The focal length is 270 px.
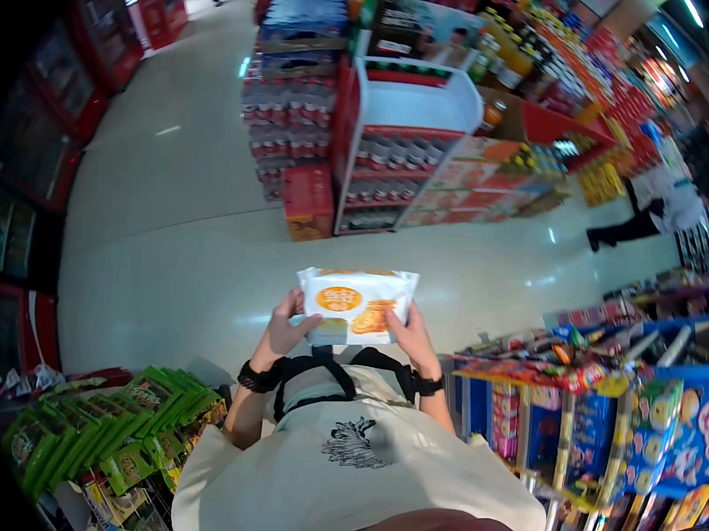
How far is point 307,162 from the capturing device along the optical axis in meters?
1.236

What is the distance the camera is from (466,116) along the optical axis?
2.322 feet

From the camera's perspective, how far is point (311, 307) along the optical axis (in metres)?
0.456

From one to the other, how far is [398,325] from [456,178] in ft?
2.828

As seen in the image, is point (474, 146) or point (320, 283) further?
point (474, 146)

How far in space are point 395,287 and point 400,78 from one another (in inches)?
28.58

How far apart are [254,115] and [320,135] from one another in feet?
0.986

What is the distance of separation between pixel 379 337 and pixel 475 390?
0.949 metres

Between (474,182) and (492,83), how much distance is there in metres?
0.490

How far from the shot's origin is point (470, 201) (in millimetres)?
1379

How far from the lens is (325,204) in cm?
122.8

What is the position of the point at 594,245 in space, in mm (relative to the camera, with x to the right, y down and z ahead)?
(2643, -267, 2150)

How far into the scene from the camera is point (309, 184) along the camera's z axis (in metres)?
1.223

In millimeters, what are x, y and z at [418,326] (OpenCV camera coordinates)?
(111, 107, 463)

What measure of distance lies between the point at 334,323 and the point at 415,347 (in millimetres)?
149

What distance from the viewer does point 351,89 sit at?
743 millimetres

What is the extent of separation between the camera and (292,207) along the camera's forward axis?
1223mm

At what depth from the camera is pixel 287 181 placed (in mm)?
1236

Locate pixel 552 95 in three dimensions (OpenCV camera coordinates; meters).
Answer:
(0.822, -0.762, 0.770)

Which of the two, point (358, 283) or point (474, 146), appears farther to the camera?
point (474, 146)
